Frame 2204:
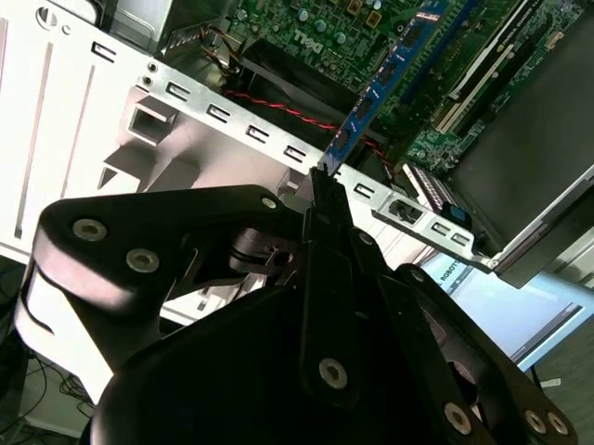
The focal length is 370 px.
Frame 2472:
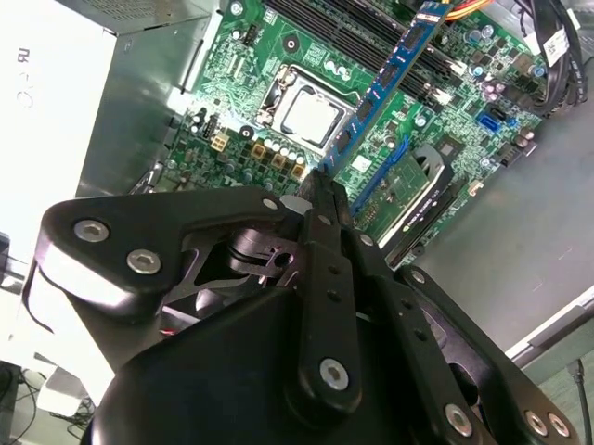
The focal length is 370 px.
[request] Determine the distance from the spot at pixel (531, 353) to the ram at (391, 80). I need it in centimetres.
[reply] 16.0 cm
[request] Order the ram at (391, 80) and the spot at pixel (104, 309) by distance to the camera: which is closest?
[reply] the spot at pixel (104, 309)
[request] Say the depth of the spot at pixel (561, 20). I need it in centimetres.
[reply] 19.3 cm
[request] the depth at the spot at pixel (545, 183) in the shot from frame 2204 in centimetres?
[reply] 24.5 cm
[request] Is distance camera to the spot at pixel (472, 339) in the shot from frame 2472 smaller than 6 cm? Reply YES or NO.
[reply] NO
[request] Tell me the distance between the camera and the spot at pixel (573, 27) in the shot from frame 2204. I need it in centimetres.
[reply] 29.4 cm
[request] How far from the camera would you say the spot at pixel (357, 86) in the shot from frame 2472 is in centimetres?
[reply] 27.2 cm
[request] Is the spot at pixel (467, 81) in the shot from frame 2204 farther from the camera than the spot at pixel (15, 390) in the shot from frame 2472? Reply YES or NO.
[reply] NO
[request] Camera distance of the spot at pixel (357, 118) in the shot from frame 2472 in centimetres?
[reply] 17.2 cm
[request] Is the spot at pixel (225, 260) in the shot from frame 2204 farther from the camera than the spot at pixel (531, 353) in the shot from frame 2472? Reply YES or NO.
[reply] NO
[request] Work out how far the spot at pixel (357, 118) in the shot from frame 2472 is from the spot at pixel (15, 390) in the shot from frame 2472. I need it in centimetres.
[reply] 227.5 cm
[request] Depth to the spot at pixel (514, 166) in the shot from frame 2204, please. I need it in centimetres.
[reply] 28.4 cm
